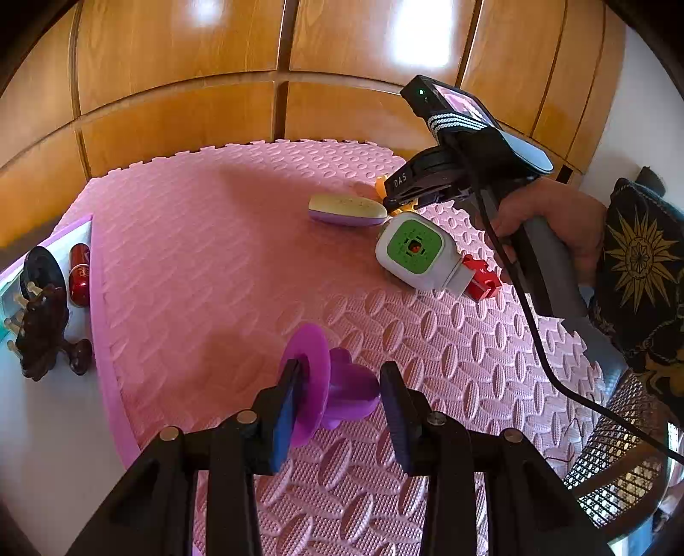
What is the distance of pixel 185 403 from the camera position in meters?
0.118

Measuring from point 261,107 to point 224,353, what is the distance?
42.2 cm

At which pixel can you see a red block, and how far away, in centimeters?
(481, 278), 20.8 centimeters

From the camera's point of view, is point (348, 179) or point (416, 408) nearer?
point (416, 408)

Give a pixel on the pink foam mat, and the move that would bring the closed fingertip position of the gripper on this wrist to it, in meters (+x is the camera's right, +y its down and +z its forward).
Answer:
(214, 257), offset (-0.102, -0.068, 0.065)

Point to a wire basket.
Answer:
[620,449]

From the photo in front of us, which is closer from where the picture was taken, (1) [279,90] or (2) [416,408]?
(2) [416,408]

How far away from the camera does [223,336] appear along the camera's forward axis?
5.95 inches

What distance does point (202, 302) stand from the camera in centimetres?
16.5

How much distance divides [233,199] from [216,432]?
255mm

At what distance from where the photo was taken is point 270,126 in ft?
1.265

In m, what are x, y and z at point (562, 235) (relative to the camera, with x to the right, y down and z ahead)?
(0.141, -0.040, 0.118)

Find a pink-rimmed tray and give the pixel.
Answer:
(98, 300)

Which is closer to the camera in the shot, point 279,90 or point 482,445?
point 482,445

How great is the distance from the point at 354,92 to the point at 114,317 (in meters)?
0.502

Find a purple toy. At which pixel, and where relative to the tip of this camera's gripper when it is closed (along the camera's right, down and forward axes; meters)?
[338,385], offset (-0.001, 0.002, -0.022)

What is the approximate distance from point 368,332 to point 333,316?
0.084ft

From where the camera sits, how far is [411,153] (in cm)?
52.7

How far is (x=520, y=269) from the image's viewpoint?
5.98 inches

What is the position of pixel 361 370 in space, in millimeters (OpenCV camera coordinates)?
(9, 33, 117)

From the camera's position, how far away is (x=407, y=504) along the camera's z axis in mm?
101

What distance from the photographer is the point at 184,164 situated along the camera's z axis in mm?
310
